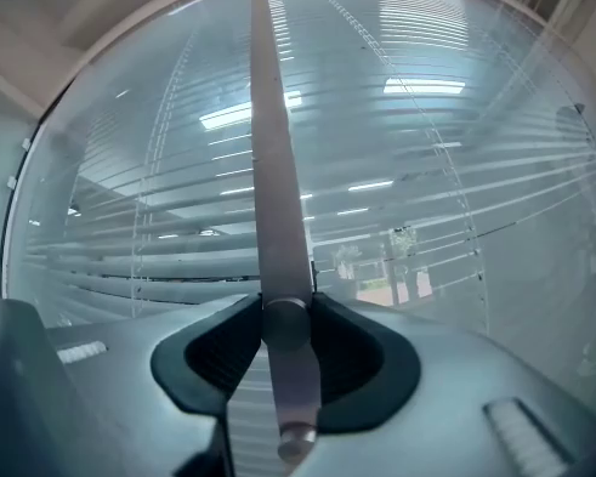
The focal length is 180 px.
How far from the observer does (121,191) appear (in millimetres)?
194

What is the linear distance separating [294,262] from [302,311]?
2.8 cm

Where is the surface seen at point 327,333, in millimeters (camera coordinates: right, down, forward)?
(15, 47, 89)

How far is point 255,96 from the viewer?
0.373 ft

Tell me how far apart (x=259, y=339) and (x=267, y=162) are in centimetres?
11.1

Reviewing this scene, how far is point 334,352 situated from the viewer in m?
0.083

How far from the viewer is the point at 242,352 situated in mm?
84

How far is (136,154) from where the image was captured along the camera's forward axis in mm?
198

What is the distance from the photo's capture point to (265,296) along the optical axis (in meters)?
0.108

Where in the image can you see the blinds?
(448,180)

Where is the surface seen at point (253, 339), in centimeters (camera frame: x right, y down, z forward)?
(-2.3, 5.5, 9.4)

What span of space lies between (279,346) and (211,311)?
58mm

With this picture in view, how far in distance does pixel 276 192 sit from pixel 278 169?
1.6 centimetres

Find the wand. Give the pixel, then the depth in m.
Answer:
[272,205], 0.114 m

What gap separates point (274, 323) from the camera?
10.5 cm

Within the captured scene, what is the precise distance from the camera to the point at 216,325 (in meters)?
0.063

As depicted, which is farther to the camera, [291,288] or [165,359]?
[291,288]

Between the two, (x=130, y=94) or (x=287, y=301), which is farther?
(x=130, y=94)
